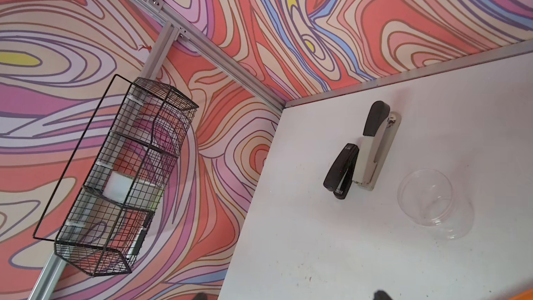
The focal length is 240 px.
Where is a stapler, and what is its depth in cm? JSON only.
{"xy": [382, 124], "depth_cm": 43.6}
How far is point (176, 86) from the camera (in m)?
0.644
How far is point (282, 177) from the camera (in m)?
0.670
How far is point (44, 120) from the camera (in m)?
0.486
